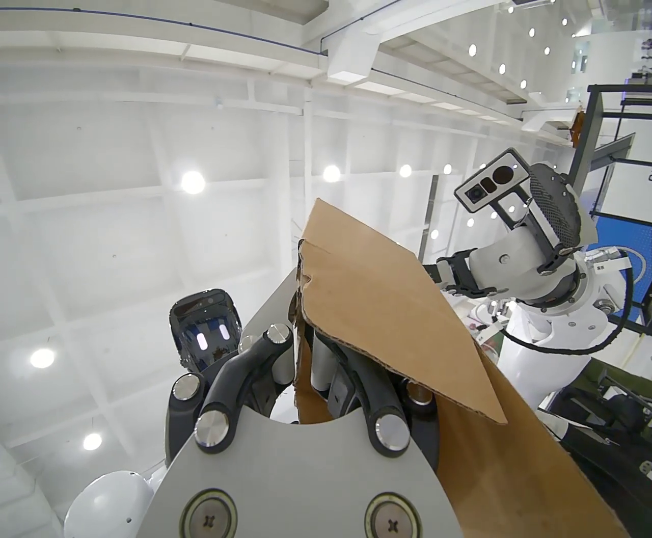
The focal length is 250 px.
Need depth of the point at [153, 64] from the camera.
2.226 m
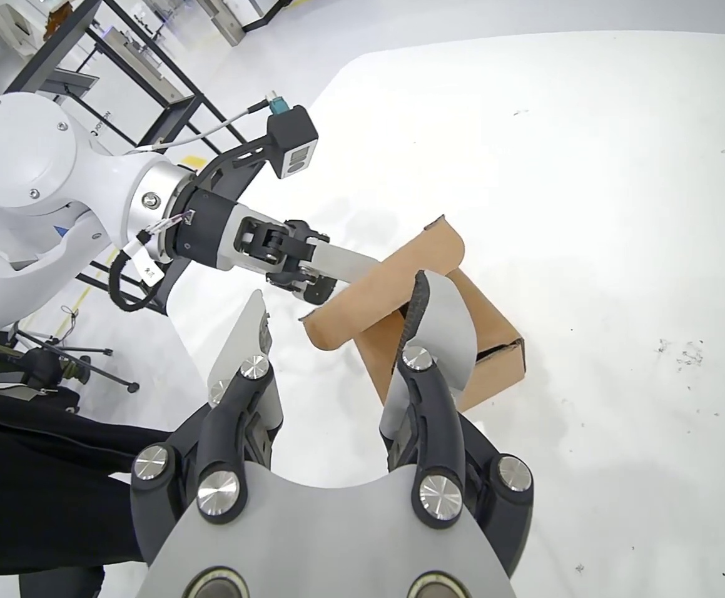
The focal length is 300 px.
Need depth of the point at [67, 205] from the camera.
0.179 m
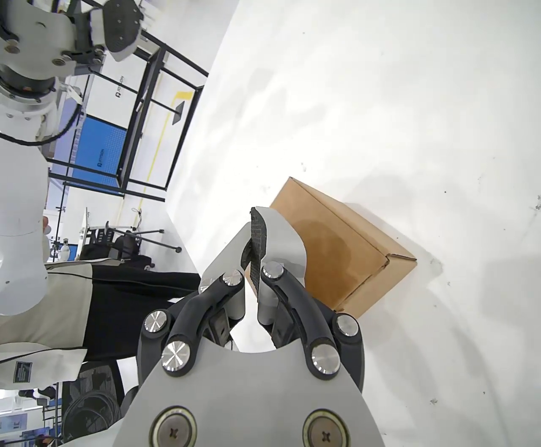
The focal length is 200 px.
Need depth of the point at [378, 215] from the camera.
0.168 m
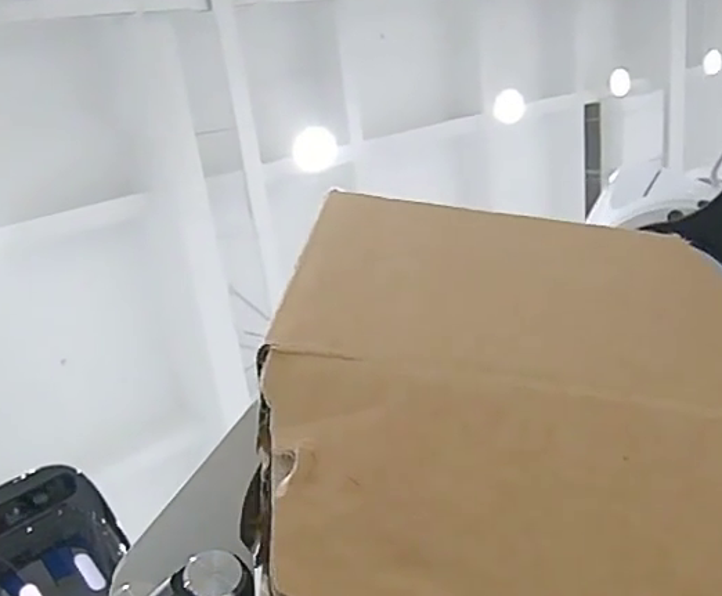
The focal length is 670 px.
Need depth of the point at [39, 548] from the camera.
0.520 m
